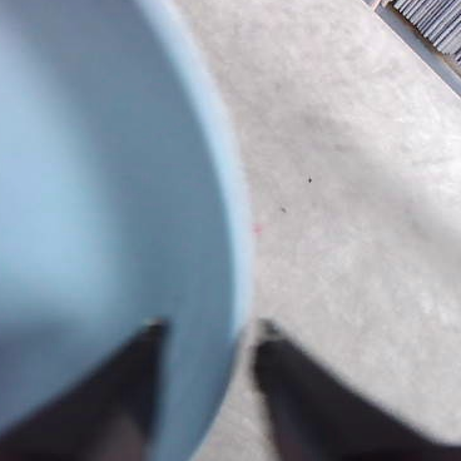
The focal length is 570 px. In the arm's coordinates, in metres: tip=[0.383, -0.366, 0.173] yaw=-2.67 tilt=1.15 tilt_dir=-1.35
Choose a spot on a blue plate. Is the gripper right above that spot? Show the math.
Blue plate: pixel (21, 188)
Where the gripper would land: (195, 379)
Error right in the picture ≈ -0.046 m
Error up in the picture ≈ 0.064 m
Picture right, in the arm's axes = (cos(yaw), sin(yaw)) = (cos(-2.67), sin(-2.67)) = (-0.891, -0.454)
Picture up, in the arm's axes = (-sin(yaw), cos(yaw)) = (0.454, -0.891)
Move = error right · picture right + error up · picture up = -0.046 · (-0.891, -0.454) + 0.064 · (0.454, -0.891) = (0.070, -0.036) m
New position = tip + move = (0.383, -0.366) + (0.070, -0.036) = (0.453, -0.402) m
Length of the move = √(0.070² + (-0.036)²) = 0.079 m
Lined up (within 0.02 m)? 0.079 ≥ 0.02, so no
